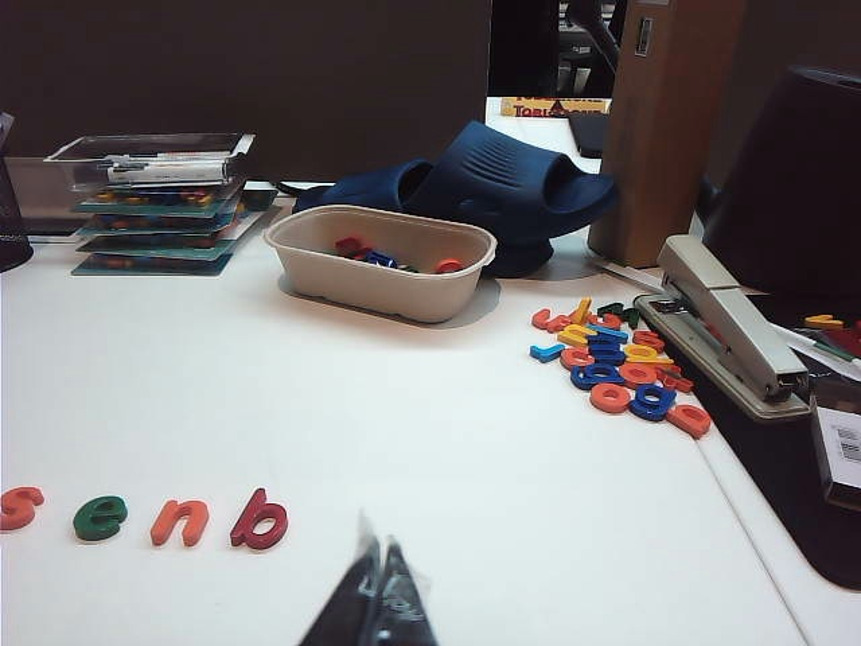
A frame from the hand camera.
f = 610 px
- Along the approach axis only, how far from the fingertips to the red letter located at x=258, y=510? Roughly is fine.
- 0.14 m
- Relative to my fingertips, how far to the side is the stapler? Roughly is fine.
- 0.19 m to the right
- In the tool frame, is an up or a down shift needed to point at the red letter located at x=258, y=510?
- down
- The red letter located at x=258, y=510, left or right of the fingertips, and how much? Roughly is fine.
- 0.08 m to the left
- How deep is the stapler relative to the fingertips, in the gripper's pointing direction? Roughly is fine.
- 0.30 m
